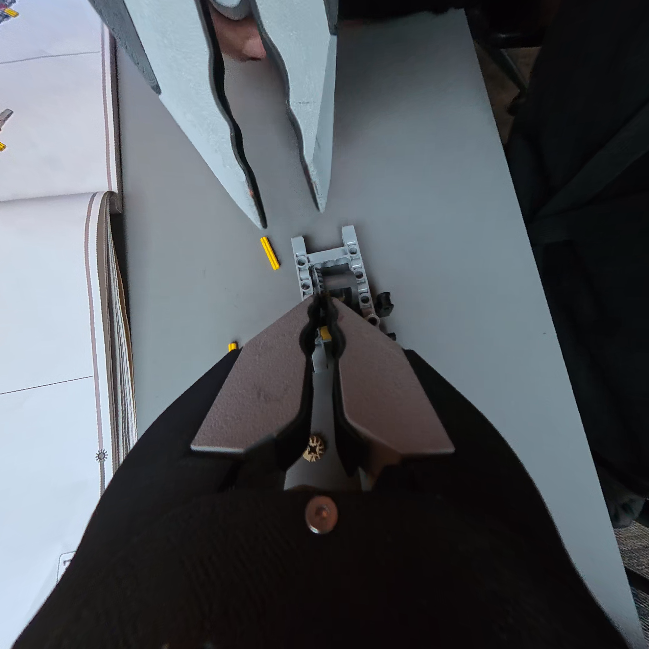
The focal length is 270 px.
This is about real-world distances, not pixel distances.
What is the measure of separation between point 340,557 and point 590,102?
238mm

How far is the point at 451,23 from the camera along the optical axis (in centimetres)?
23.5

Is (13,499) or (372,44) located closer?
(13,499)

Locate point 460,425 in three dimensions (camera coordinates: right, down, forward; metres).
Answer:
(0.035, 0.026, 0.070)

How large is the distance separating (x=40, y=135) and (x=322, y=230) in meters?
0.207

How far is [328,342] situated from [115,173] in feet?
0.602

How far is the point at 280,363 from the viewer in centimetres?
9.0

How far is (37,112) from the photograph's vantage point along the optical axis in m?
0.193

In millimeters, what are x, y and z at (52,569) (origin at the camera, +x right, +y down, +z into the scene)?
(-129, 116, 130)

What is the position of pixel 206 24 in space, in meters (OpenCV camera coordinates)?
(-0.044, -0.111, 0.100)

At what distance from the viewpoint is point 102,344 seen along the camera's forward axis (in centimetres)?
14.7

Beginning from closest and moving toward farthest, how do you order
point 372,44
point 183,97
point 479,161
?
1. point 183,97
2. point 479,161
3. point 372,44

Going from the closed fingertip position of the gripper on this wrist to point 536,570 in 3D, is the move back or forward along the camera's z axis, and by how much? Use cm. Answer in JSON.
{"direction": "back", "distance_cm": 10.7}

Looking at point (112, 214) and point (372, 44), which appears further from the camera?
point (372, 44)

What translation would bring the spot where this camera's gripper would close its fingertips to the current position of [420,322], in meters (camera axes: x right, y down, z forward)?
(0.061, 0.014, 0.019)

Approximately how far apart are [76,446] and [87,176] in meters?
0.170

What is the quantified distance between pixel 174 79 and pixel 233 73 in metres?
0.146

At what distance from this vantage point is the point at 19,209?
0.539 feet

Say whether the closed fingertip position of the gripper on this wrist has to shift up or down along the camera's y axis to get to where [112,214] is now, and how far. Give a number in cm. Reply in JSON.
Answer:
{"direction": "up", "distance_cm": 5.8}

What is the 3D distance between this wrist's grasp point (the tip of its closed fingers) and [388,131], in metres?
0.149

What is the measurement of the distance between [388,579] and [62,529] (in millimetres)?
176

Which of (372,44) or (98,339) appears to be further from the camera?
(372,44)

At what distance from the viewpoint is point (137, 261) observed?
0.174 m

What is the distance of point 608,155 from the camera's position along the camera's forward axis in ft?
0.453

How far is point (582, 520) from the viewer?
0.483ft

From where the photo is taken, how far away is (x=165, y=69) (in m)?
0.104

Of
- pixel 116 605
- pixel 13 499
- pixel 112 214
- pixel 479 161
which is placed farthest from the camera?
pixel 479 161
